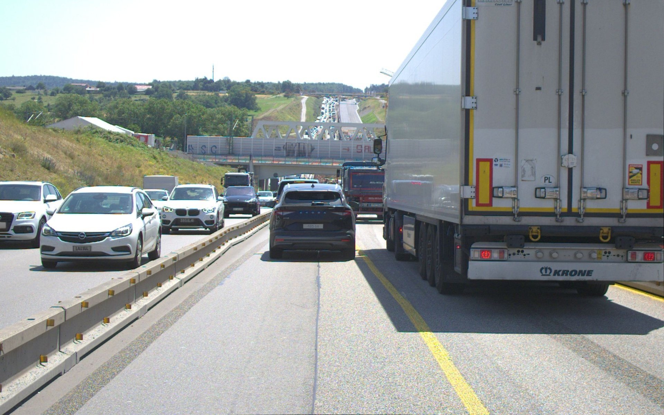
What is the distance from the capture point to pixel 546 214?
44.3 feet

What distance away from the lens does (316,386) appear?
29.7ft

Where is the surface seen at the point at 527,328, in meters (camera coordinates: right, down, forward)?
(2.18, 1.37, 13.03)

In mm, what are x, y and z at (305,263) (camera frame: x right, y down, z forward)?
(-479, 1182, 23362)

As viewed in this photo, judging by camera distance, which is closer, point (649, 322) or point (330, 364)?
point (330, 364)

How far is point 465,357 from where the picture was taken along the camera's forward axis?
10658 mm

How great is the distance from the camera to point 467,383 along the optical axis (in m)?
9.29

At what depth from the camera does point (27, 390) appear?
8.00 m

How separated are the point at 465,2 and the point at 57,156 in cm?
6342

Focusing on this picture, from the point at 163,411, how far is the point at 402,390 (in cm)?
186

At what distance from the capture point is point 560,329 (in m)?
13.0

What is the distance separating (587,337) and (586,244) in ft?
10.6

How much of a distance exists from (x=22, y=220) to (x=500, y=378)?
20.8m

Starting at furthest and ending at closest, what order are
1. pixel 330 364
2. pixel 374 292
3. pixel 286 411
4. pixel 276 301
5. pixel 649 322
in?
pixel 374 292, pixel 276 301, pixel 649 322, pixel 330 364, pixel 286 411

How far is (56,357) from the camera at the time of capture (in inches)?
355

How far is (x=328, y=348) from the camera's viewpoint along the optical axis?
11.1 metres

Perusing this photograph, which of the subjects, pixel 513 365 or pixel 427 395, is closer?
pixel 427 395

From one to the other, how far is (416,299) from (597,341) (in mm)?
4388

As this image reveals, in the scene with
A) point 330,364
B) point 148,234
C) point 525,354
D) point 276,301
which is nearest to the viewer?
point 330,364

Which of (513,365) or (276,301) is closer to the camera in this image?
(513,365)

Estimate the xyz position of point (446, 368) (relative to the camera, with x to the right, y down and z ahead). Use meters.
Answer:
(0.99, 1.39, 10.00)

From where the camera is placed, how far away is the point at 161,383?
9162 mm

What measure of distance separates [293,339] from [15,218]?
18.4 m
